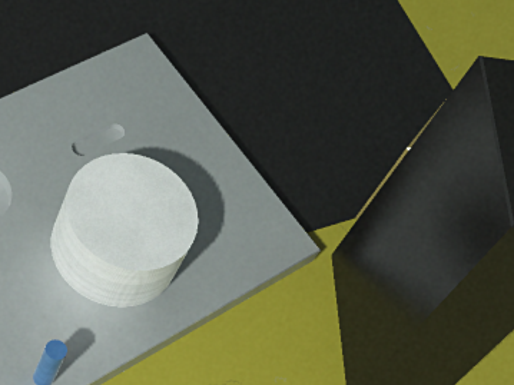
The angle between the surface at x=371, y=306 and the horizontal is 90°.
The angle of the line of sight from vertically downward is 37°.
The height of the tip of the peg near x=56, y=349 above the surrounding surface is 2.4 centimetres.
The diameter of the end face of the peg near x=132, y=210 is 5.1 centimetres.
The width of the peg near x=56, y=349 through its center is 0.8 centimetres.
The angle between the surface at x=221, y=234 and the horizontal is 0°.
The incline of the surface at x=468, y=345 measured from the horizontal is 90°.
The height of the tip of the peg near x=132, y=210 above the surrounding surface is 3.0 centimetres.
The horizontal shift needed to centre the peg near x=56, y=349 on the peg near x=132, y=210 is 6.4 centimetres.
